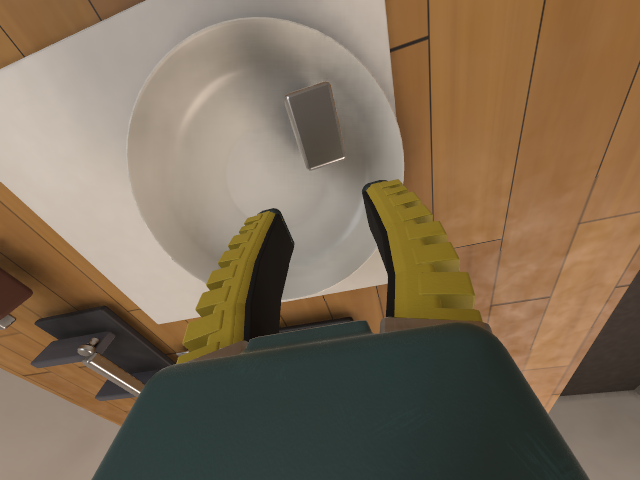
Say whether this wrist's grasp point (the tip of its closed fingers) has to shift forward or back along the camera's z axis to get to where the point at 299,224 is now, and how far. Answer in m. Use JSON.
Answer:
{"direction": "forward", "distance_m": 0.107}

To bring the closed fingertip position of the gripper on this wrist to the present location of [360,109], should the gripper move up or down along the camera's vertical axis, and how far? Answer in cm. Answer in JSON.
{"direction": "up", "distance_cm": 10.0}

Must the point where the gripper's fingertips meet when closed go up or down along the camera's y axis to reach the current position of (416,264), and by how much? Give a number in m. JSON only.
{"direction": "down", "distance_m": 0.018}

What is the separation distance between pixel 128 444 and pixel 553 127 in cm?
33.8

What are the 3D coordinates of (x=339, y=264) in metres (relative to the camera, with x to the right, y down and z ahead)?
(0.019, 0.024, 0.236)

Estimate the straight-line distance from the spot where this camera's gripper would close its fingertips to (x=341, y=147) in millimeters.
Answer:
52

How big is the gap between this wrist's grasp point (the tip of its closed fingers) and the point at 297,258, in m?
0.114

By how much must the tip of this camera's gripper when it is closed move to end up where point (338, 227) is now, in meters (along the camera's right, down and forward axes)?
(0.016, -0.002, 0.108)

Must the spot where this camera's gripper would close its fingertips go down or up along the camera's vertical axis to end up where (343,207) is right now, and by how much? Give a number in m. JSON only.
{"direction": "up", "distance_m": 0.022}

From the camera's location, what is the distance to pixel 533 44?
0.189 m

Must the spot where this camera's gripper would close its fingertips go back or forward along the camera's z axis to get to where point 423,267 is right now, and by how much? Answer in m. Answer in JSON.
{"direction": "back", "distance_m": 0.067}

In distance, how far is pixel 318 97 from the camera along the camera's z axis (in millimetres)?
140

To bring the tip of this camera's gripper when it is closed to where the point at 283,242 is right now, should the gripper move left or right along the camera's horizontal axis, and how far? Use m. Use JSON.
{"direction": "left", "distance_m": 0.024}

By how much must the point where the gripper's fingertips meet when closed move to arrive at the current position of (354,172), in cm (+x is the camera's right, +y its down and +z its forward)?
(3.0, -5.5, 9.5)

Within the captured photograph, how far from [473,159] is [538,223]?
12.5cm

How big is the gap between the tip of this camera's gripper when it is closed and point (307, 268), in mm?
112

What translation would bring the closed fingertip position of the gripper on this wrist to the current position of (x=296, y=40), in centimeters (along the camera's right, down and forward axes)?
(-2.0, -13.0, 3.2)

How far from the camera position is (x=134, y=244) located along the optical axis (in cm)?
31.2

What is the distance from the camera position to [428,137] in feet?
0.757

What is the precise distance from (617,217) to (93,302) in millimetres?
718
